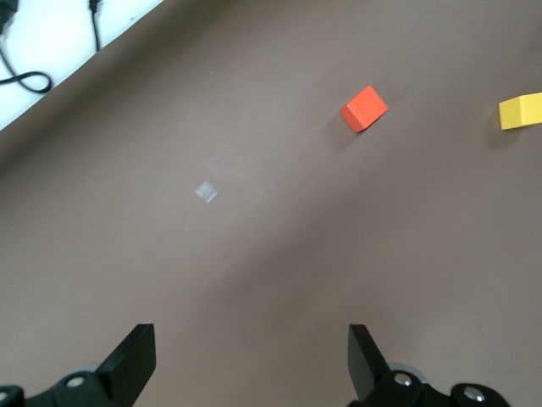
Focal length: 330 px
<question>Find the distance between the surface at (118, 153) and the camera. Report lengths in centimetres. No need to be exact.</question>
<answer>54 cm</answer>
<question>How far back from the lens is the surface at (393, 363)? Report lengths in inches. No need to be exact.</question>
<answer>24 in</answer>
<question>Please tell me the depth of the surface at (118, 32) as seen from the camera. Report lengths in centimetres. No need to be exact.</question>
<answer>53 cm</answer>
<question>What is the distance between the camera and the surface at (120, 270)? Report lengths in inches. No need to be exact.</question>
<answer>22 in</answer>
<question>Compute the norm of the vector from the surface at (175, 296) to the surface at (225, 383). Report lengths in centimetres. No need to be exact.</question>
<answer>18 cm</answer>
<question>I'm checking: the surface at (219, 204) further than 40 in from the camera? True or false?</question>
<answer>False</answer>
